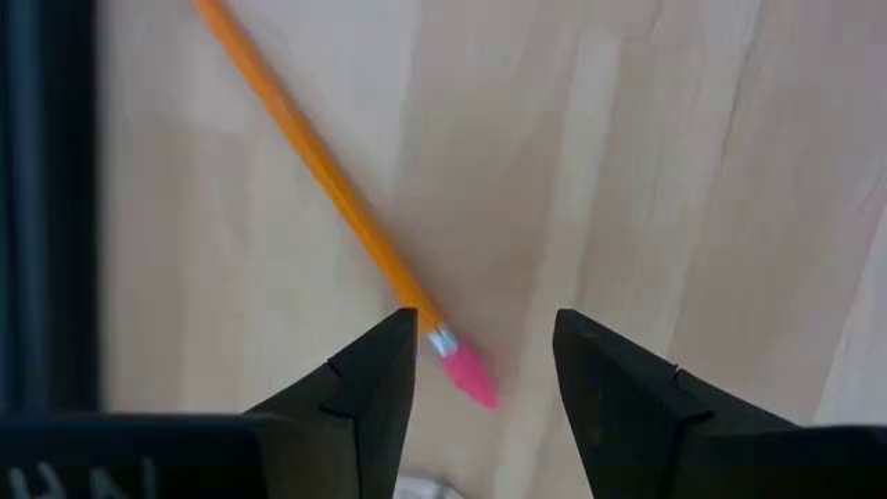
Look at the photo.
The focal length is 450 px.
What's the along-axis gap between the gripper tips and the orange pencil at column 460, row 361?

27 mm

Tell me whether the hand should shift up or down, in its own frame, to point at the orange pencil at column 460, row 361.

down

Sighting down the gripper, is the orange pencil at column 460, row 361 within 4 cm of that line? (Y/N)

Y

